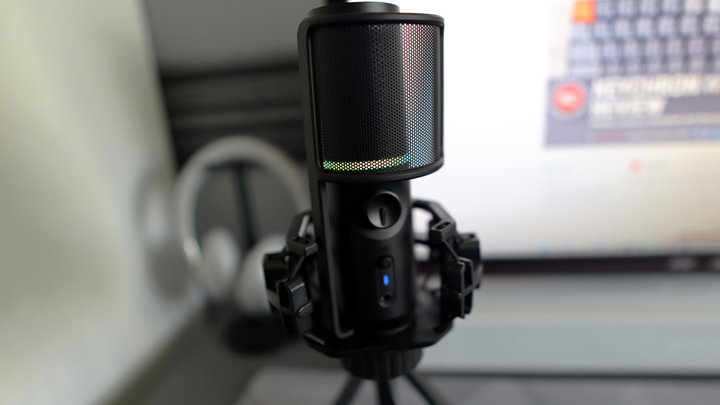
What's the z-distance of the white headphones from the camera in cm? 52.7
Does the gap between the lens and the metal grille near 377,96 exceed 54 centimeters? No
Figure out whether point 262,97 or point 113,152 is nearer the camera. point 113,152
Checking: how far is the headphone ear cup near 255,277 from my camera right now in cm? 50.5
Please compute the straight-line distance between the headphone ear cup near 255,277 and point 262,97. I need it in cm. 22.1
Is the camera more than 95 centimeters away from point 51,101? No
